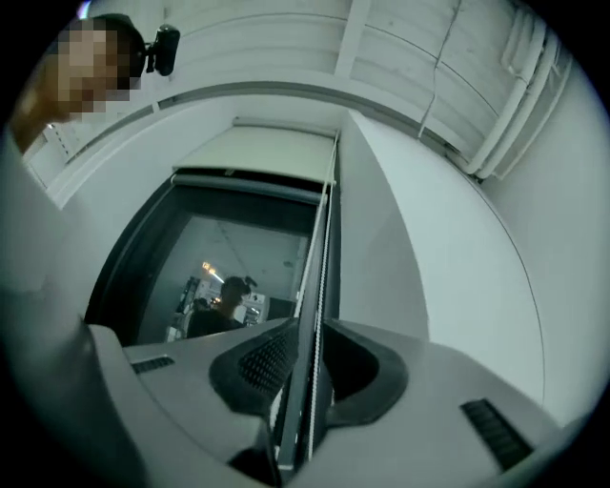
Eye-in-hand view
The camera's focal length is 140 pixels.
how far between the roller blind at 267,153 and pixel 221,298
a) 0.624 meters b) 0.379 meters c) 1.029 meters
a

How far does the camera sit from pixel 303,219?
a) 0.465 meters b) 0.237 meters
a

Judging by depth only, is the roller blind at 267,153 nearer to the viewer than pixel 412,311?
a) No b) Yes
a

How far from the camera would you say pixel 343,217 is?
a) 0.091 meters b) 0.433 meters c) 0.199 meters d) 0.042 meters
b

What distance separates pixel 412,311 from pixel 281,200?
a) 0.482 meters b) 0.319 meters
a

